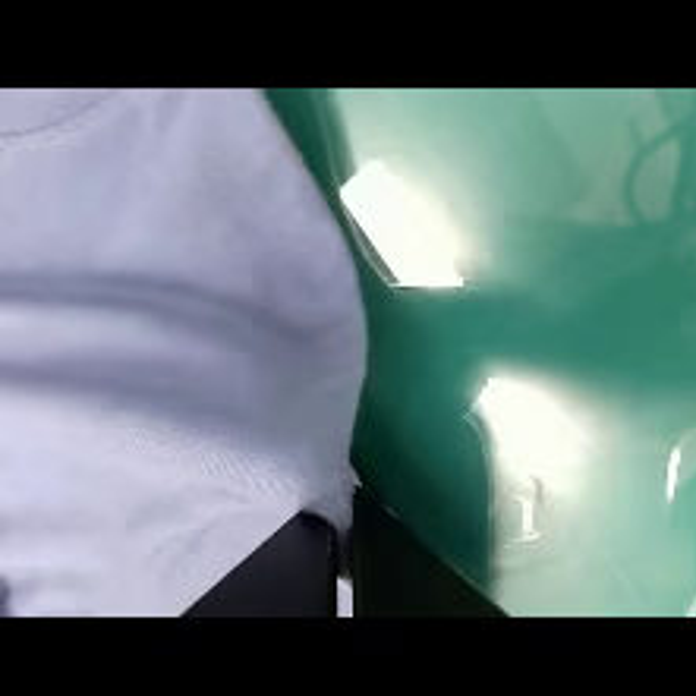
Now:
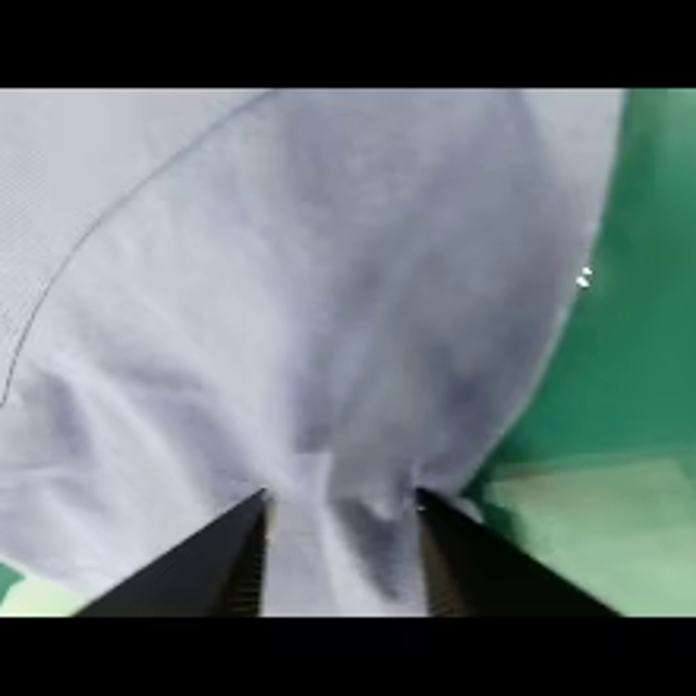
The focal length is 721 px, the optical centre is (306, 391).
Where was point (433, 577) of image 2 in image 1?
on the gripper
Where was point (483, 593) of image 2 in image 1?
on the gripper
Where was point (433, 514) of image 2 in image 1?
on the gripper
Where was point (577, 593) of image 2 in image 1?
on the gripper
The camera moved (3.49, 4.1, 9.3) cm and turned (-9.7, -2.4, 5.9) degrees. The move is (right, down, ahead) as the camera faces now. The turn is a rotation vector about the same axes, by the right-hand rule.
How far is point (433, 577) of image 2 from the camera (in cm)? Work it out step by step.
In image 1: it moves with the camera, so can't triangulate
Estimated depth ≈ 15.5 cm
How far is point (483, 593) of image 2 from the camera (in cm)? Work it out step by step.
In image 1: it moves with the camera, so can't triangulate
Estimated depth ≈ 11.9 cm
